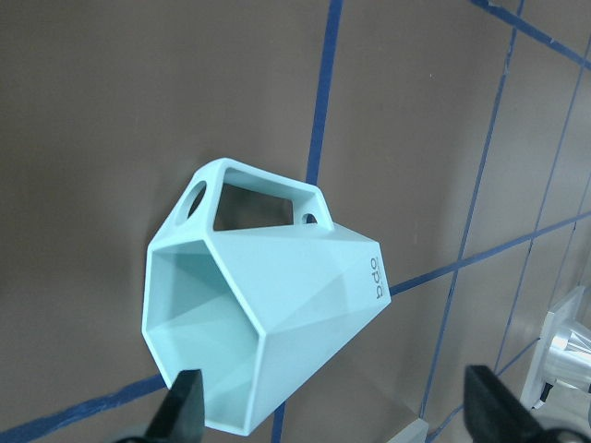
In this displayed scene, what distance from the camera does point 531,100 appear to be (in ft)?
1.537

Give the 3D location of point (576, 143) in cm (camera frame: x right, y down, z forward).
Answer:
(42.4, -12.2, 65.0)

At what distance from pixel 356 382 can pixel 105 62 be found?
1.024 feet

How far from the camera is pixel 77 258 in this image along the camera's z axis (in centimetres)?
17.2

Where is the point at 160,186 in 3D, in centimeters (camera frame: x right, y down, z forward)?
(-6.1, -1.6, 18.9)

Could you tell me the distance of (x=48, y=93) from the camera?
0.150 meters

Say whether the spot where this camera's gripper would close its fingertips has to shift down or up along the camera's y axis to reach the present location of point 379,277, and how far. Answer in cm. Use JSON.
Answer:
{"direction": "up", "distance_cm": 2.9}

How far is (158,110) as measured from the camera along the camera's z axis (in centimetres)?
17.9

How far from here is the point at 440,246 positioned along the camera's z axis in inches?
16.23

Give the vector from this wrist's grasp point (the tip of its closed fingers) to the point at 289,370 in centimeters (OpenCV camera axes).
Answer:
(-1.6, -0.1, 0.5)

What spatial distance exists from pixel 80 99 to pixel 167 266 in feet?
0.258

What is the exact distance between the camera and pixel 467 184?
1.361 feet

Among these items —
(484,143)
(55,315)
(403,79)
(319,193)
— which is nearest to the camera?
(55,315)

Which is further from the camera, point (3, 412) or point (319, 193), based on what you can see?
point (319, 193)

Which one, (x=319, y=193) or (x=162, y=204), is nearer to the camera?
(x=162, y=204)

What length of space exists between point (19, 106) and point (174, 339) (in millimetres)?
118

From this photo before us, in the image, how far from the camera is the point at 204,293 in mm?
217

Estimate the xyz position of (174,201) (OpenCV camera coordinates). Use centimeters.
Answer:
(-5.6, -1.0, 19.6)

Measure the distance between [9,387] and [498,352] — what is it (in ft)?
2.188

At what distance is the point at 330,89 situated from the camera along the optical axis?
247 millimetres

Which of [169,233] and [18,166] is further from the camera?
[169,233]

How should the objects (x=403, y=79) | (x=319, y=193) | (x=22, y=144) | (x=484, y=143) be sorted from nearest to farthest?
(x=22, y=144), (x=319, y=193), (x=403, y=79), (x=484, y=143)

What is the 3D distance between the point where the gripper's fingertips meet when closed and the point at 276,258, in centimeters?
5.0

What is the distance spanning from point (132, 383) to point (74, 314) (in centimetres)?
5.1

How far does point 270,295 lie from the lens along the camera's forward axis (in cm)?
15.9

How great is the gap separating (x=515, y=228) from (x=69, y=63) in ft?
1.794

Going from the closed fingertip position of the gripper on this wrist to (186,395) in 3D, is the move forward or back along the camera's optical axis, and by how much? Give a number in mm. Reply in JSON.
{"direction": "back", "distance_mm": 33}
